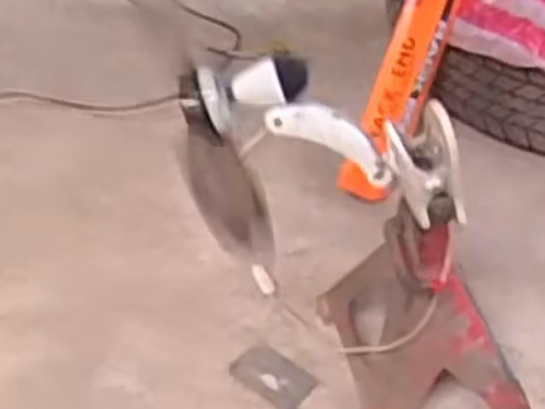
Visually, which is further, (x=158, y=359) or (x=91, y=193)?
(x=91, y=193)

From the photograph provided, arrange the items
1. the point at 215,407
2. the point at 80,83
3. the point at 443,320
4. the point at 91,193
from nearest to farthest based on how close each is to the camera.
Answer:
the point at 443,320 < the point at 215,407 < the point at 91,193 < the point at 80,83

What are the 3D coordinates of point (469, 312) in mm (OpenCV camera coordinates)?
(253, 137, 1184)

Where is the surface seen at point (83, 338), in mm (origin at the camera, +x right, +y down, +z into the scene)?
(-291, 206, 1366)

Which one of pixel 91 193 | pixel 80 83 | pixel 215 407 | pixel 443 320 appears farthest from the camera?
pixel 80 83

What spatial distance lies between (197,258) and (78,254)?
0.201 meters

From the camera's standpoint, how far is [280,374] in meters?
1.308

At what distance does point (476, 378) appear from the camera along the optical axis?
1198 millimetres

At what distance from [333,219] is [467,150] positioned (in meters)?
0.273

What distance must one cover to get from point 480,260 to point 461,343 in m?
0.290

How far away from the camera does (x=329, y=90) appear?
1800 mm

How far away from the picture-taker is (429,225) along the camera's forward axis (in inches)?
40.29

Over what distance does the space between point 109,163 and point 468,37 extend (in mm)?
667

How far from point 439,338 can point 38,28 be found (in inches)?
46.75

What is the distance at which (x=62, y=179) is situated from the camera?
61.85 inches

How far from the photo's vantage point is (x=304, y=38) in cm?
175.3

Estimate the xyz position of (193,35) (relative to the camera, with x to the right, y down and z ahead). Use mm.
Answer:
(-162, -347, 1789)

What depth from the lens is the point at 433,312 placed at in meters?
1.141

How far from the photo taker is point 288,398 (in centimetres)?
128.9

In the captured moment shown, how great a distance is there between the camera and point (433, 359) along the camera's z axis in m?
1.171

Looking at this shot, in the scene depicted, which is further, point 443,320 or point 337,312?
point 337,312

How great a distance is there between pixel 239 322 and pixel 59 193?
0.431 meters
